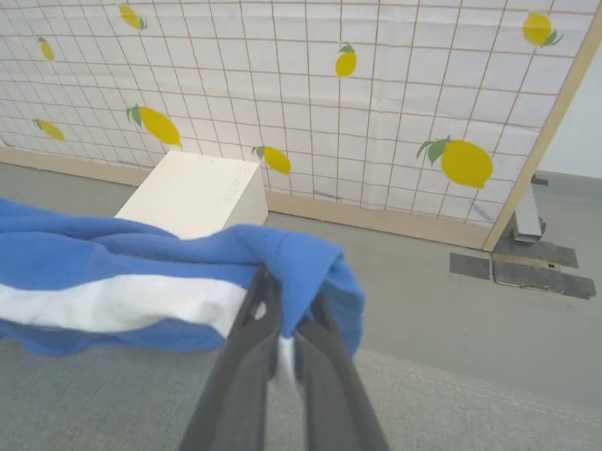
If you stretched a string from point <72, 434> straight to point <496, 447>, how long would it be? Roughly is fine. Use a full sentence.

A string stretched from point <72, 434> to point <496, 447> would measure 0.27 m.

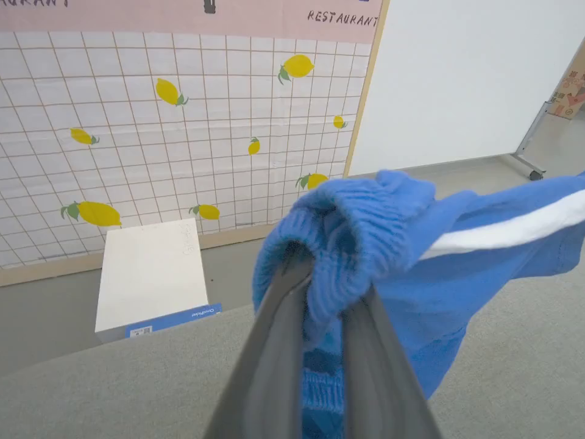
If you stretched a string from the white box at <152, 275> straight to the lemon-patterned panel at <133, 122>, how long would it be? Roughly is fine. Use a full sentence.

A string stretched from the white box at <152, 275> to the lemon-patterned panel at <133, 122> would measure 0.35 m.

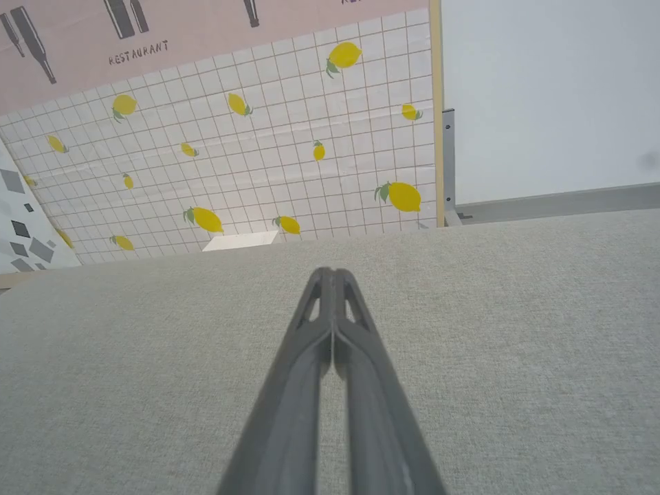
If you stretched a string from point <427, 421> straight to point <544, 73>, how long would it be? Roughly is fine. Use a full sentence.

A string stretched from point <427, 421> to point <544, 73> would measure 1.00 m.

